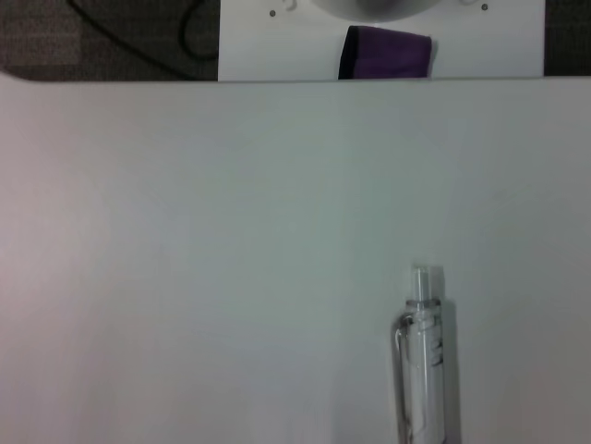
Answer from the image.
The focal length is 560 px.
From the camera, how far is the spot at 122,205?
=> 0.21 m
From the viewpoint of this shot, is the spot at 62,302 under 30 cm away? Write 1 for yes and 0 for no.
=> 1
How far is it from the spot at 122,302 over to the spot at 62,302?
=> 0.02 m
